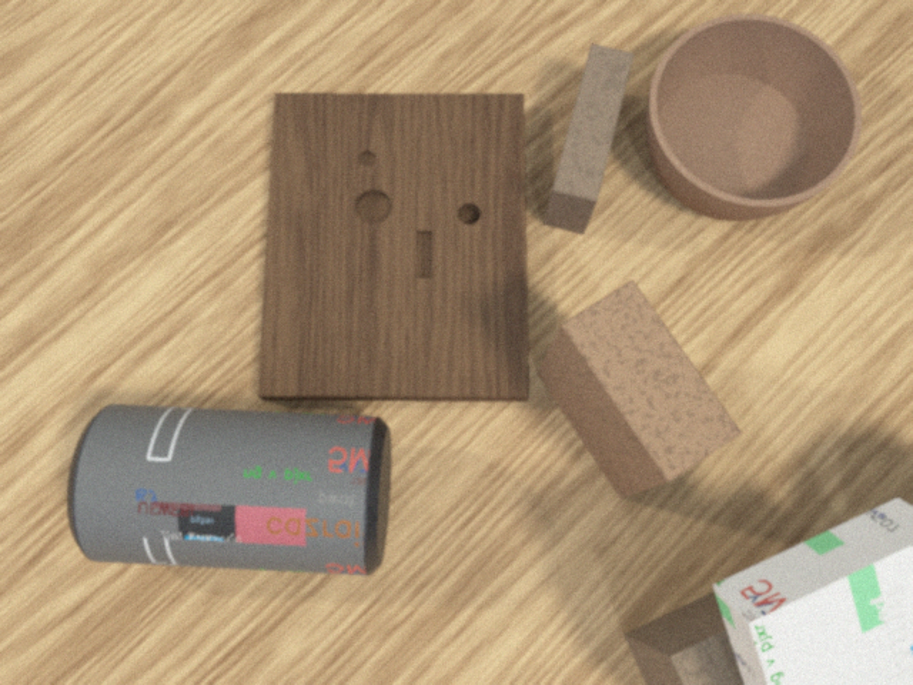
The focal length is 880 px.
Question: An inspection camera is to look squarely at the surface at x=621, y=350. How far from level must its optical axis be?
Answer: 90°

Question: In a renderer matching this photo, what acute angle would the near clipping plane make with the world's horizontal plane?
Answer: 13°

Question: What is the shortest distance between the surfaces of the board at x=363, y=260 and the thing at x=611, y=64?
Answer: 9 mm

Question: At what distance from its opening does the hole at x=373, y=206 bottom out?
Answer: 6 mm

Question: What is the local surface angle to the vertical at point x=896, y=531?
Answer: 30°

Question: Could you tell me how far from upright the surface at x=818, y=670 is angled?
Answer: 60°

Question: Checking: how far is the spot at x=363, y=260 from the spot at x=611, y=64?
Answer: 147 mm

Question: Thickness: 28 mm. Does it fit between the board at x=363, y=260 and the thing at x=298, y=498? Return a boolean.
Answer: False

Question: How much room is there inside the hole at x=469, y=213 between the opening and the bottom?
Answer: 9 mm

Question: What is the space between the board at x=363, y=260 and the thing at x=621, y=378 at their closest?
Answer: 5 mm

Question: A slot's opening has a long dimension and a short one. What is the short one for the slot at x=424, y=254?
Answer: 7 mm

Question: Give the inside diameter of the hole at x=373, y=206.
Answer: 18 mm

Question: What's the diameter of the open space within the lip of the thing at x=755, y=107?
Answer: 91 mm

